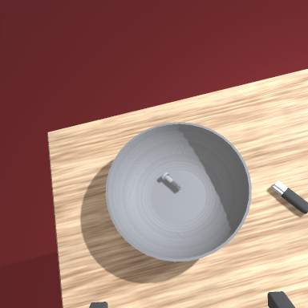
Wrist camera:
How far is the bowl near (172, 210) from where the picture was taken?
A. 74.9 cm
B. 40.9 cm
B
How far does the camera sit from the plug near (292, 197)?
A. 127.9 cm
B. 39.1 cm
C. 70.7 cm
B
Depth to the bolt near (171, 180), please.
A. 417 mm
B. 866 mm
A
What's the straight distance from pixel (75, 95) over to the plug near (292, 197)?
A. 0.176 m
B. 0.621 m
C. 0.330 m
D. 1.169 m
D
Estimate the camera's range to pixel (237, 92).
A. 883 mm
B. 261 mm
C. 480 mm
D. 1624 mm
C
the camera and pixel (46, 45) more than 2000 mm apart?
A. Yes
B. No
B
